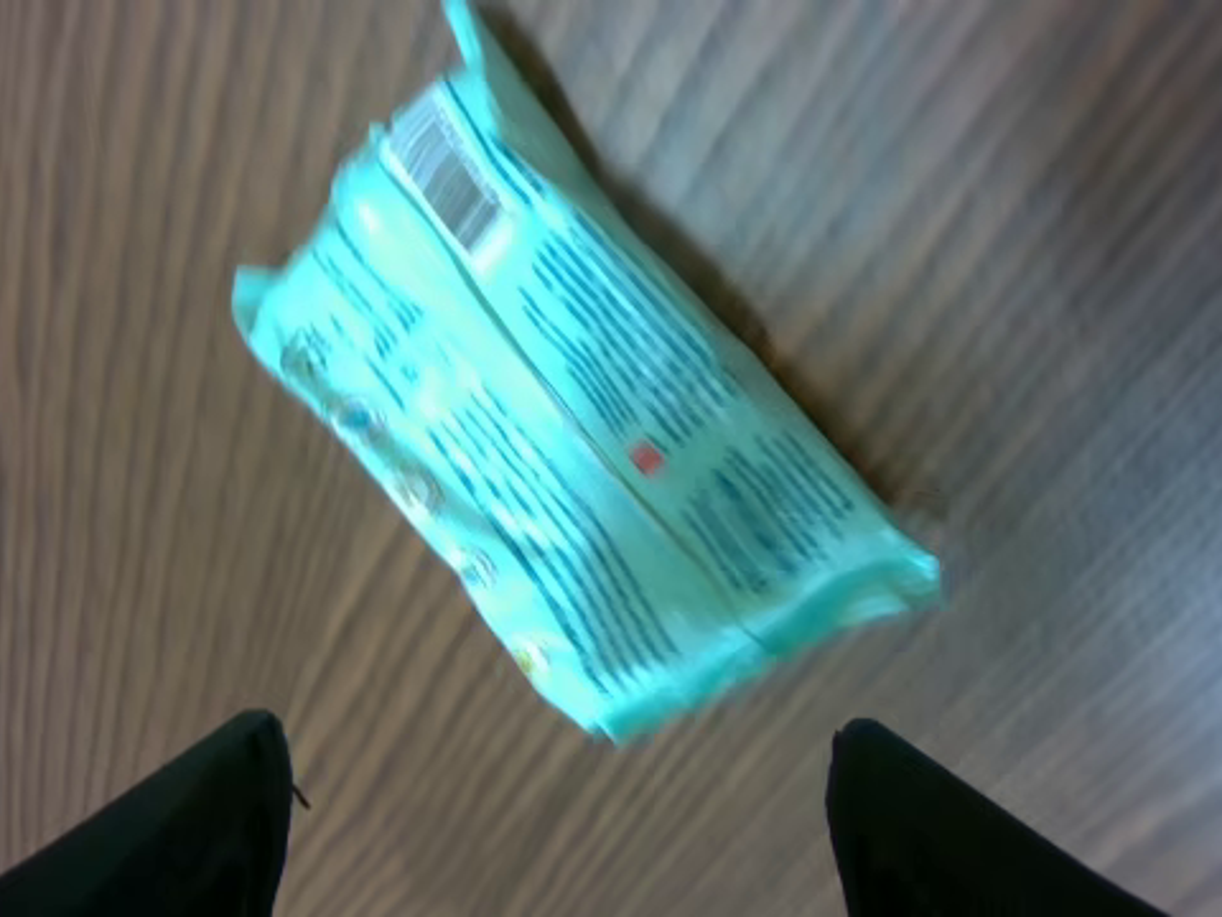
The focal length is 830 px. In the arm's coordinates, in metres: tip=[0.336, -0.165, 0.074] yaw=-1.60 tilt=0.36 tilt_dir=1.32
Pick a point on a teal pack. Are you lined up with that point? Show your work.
Teal pack: at (665, 538)
Going straight down, the gripper lands at: (671, 563)
Error right in the image: about -0.001 m
Error up in the image: about 0.003 m
Image right, in the arm's axes = (cos(yaw), sin(yaw)) = (cos(-1.60), sin(-1.60)) = (-0.029, -1.000)
Image up, in the arm's axes = (-sin(yaw), cos(yaw)) = (1.000, -0.029)
Move = error right * image right + error up * image up = -0.001 * (-0.029, -1.000) + 0.003 * (1.000, -0.029) = (0.003, 0.001) m
Target = tip + move = (0.336, -0.165) + (0.003, 0.001) = (0.339, -0.164) m
Length of the move = sqrt(0.003^2 + 0.001^2) = 0.003 m
Lined up (within 0.02 m)? 0.003 < 0.02, so yes
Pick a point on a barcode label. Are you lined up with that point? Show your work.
Barcode label: at (428, 149)
Going straight down, the gripper lands at: (671, 563)
Error right in the image: about -0.046 m
Error up in the image: about 0.066 m
Image right, in the arm's axes = (cos(yaw), sin(yaw)) = (cos(-1.60), sin(-1.60)) = (-0.029, -1.000)
Image up, in the arm's axes = (-sin(yaw), cos(yaw)) = (1.000, -0.029)
Move = error right * image right + error up * image up = -0.046 * (-0.029, -1.000) + 0.066 * (1.000, -0.029) = (0.067, 0.044) m
Target = tip + move = (0.336, -0.165) + (0.067, 0.044) = (0.403, -0.121) m
Length of the move = sqrt(0.067^2 + 0.044^2) = 0.080 m
Lined up (within 0.02 m)? 0.080 >= 0.02, so no
